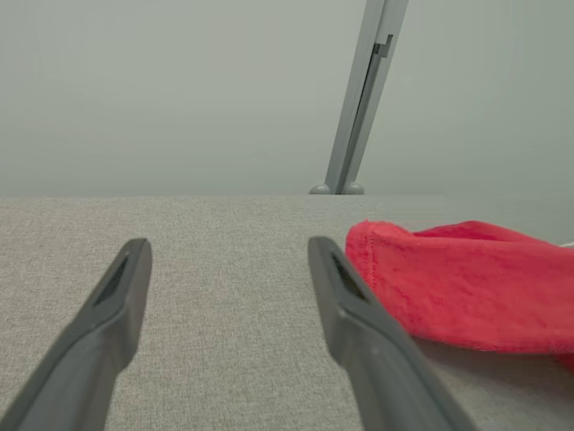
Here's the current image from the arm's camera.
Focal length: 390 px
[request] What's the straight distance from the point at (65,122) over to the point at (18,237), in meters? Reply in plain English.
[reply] Going straight from the point at (65,122) to the point at (18,237) covers 0.348 m.
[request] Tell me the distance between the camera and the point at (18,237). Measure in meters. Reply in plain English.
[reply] The camera depth at the point at (18,237) is 0.285 m.
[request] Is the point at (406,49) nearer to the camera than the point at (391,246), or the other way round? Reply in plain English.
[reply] Comparing the point at (391,246) with the point at (406,49), the nearer to the camera is the point at (391,246).
